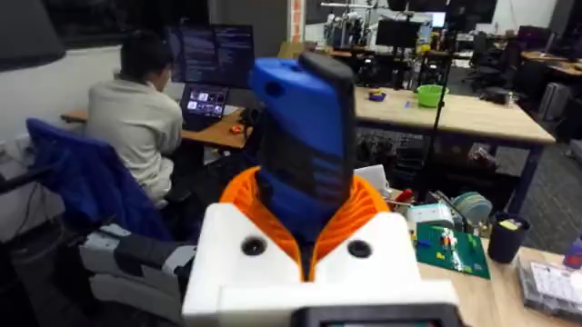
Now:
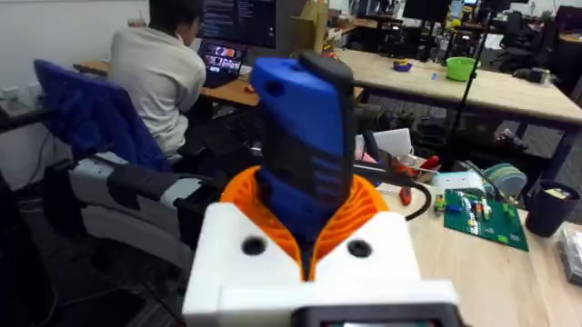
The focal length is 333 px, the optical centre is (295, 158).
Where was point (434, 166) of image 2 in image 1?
[408, 198]
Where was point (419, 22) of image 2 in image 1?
[392, 48]
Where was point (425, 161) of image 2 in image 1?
[400, 193]
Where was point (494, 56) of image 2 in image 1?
[465, 75]
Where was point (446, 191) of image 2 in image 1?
[418, 224]
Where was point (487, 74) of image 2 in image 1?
[456, 99]
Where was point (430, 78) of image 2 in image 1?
[404, 106]
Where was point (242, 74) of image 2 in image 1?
[226, 115]
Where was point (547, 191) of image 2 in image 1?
[501, 223]
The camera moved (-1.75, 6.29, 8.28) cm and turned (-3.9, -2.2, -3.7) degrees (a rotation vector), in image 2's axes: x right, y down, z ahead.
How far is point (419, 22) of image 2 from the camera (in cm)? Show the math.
Match in image 1: (392, 48)
Lens distortion: small
Without the rotation = (392, 48) rotated by (3.9, 2.2, 3.7) degrees = (417, 28)
Disparity in y = 28 - 22 = 6 px, too small to triangulate
Depth by eye ~ 468.1 cm
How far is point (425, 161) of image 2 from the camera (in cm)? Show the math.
Match in image 1: (400, 193)
Lens distortion: small
Without the rotation = (400, 193) rotated by (3.9, 2.2, 3.7) degrees = (412, 178)
Disparity in y = 178 - 161 = 17 px
Pixels from centre = 178 - 158 = 20 px
Depth = (focal length * move down - pixels from centre * move ahead) / disparity = (333 * 6.29 - 20 * 8.28) / 17 = (2094.57 - 165.6) / 17 = 1928.97 / 17 = 113.5 cm
